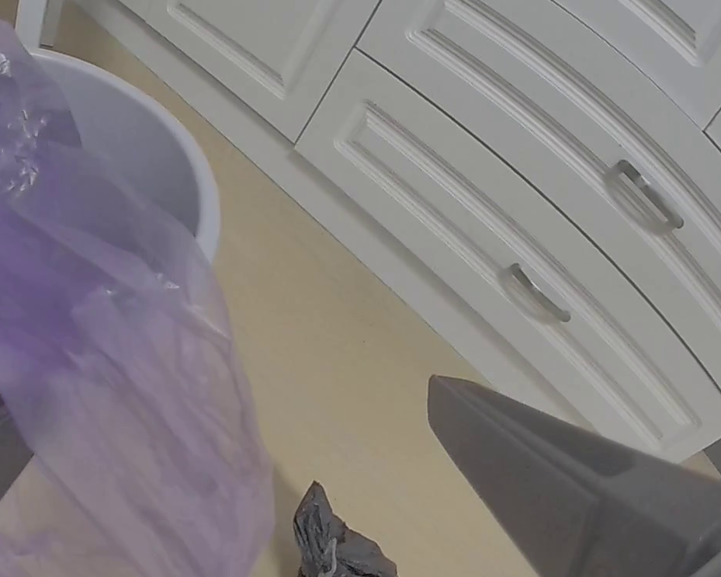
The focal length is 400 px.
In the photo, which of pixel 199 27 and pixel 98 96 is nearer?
pixel 98 96

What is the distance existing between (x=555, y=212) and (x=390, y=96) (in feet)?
0.835

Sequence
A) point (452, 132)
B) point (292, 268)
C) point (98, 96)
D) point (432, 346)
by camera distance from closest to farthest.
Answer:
point (98, 96)
point (452, 132)
point (292, 268)
point (432, 346)

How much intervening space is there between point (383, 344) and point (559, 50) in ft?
1.392

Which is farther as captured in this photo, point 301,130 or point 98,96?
point 301,130

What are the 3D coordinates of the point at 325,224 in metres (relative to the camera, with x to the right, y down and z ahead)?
(-0.054, -0.102, 0.648)

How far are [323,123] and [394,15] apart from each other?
0.183 meters

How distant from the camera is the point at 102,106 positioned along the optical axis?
205mm

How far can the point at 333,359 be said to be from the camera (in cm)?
51.1

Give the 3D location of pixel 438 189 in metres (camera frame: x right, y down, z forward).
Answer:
(0.107, -0.128, 0.542)

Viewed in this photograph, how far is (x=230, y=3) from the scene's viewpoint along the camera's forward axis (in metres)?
0.501

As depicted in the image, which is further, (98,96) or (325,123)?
(325,123)

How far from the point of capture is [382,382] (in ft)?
1.763

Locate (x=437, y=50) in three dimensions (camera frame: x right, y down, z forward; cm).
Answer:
(10.9, -28.0, 45.0)

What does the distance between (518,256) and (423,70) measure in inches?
10.57

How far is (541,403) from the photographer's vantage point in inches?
25.37

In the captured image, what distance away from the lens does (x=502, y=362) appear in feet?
2.097

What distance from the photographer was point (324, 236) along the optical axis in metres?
0.642

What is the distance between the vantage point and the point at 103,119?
0.211 metres

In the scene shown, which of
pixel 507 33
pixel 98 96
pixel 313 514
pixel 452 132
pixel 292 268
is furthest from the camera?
pixel 292 268

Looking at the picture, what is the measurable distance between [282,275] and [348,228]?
148mm

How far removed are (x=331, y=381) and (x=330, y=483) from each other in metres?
0.117

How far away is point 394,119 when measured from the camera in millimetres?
516
